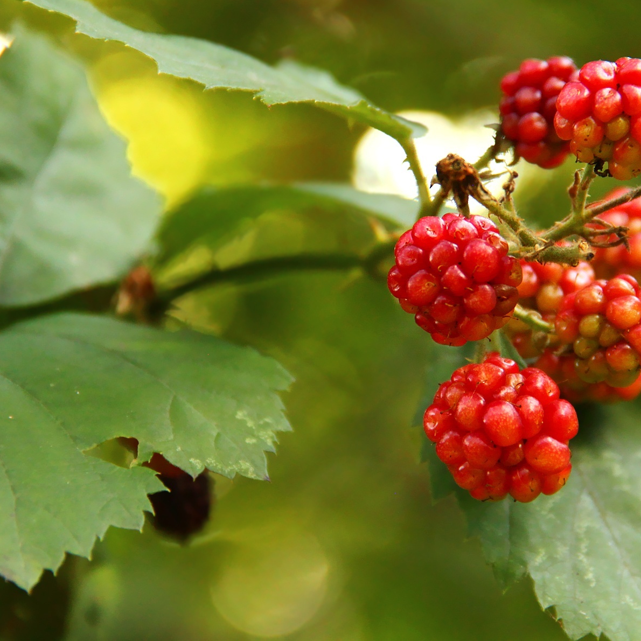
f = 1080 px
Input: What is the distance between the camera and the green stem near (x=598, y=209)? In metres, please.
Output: 0.102
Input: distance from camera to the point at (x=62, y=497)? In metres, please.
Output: 0.097
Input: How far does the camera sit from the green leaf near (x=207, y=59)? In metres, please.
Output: 0.108
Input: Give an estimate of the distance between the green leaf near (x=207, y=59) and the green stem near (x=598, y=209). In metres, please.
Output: 0.041
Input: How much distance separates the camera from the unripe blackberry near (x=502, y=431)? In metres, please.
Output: 0.096
